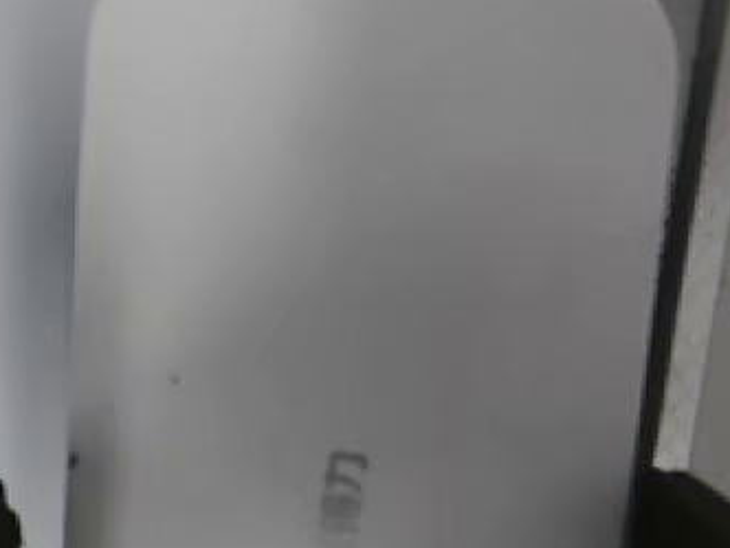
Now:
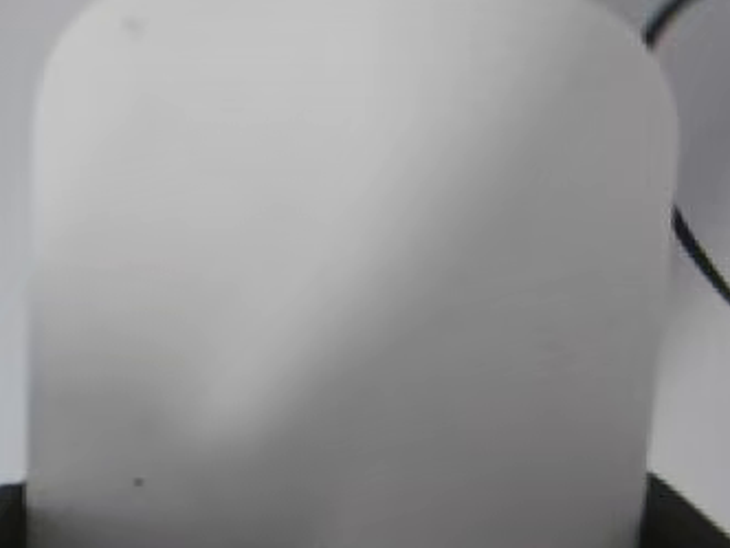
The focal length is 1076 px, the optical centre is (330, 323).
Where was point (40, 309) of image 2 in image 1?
moved
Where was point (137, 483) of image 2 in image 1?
moved
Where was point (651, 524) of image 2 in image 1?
on the gripper
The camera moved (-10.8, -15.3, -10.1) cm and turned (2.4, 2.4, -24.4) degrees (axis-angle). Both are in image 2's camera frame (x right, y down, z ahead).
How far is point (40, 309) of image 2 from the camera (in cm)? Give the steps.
In image 1: it moved, so can't triangulate
Depth ≈ 10.5 cm
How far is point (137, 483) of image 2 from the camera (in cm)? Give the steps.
In image 1: it moved, so can't triangulate
Depth ≈ 10.5 cm
